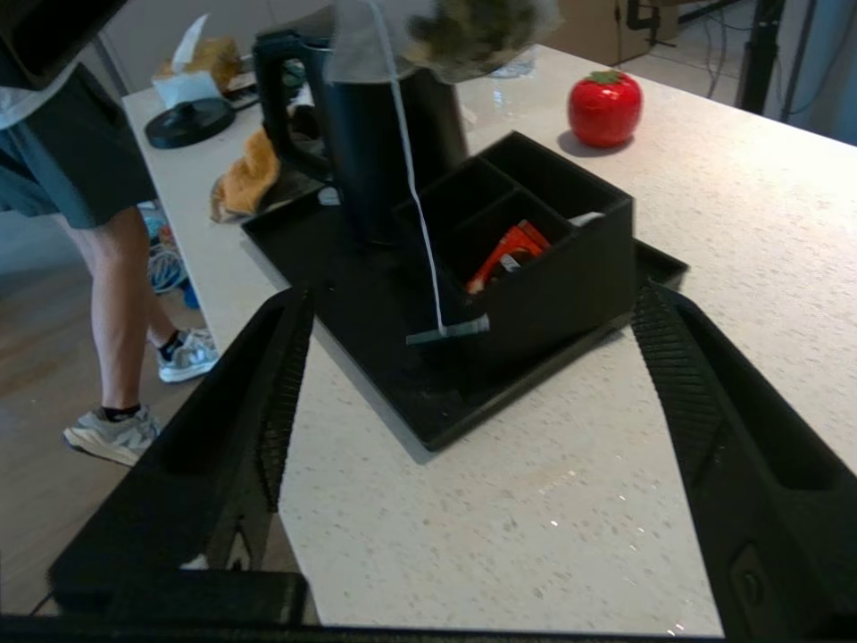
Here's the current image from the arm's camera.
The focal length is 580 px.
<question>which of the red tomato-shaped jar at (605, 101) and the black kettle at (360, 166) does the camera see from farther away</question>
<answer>red tomato-shaped jar</answer>
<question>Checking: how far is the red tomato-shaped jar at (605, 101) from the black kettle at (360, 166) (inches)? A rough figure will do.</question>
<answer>10</answer>
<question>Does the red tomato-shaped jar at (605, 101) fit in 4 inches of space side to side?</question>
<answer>yes</answer>
